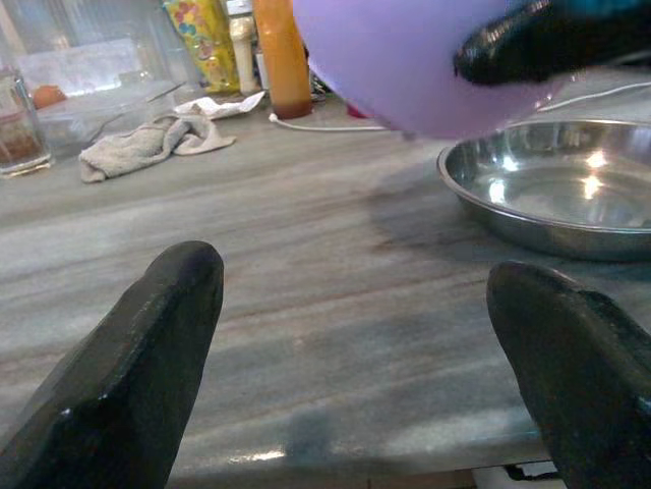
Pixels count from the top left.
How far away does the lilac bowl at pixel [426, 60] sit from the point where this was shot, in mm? 145
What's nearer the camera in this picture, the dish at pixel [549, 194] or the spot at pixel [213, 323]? spot at pixel [213, 323]
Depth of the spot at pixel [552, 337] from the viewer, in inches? 2.9
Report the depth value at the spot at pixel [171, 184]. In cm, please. 36.7
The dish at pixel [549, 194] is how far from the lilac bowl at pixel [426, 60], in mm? 154
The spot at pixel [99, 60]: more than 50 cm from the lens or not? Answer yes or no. yes
